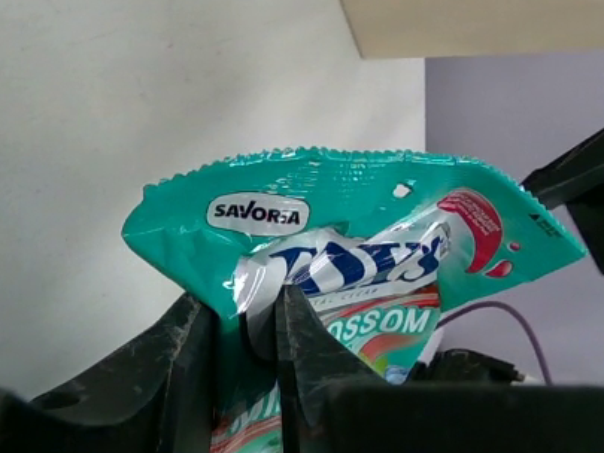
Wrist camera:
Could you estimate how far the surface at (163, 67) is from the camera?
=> 11.6 inches
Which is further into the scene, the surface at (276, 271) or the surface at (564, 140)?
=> The surface at (564, 140)
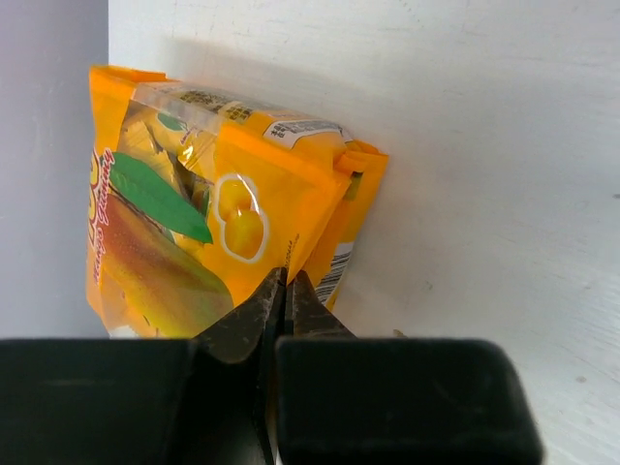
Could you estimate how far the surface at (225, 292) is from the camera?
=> 6.4 inches
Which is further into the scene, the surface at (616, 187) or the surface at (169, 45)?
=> The surface at (169, 45)
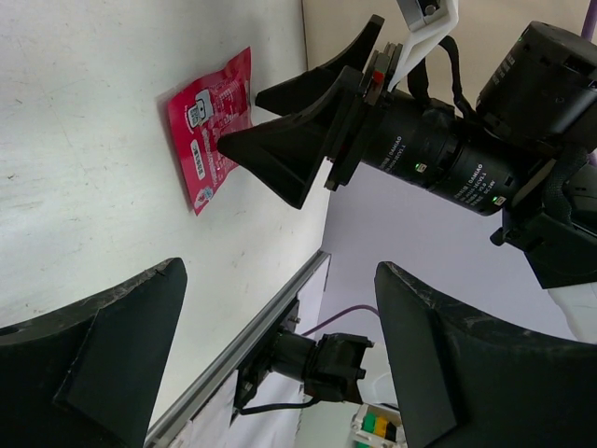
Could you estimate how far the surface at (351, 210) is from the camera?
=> 29.0 inches
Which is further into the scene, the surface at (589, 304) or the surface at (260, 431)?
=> The surface at (260, 431)
